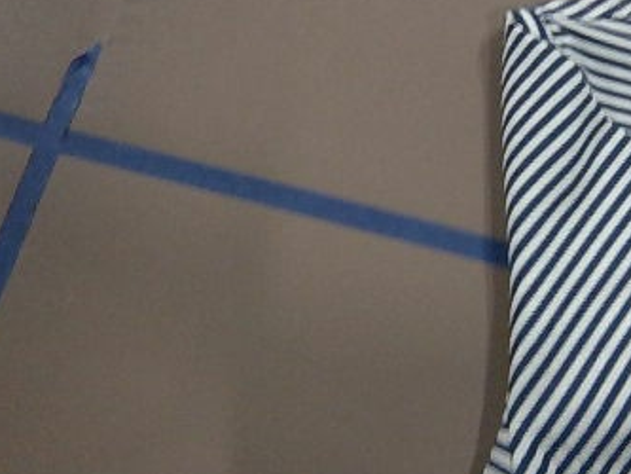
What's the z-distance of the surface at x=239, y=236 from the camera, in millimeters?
331 millimeters
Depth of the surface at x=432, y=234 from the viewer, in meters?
0.331 meters
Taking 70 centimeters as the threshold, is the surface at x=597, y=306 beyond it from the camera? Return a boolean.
False
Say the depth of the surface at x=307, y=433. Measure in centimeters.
31.0 centimeters
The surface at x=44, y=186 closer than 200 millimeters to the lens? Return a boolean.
False
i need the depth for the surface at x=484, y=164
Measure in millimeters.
339 millimeters
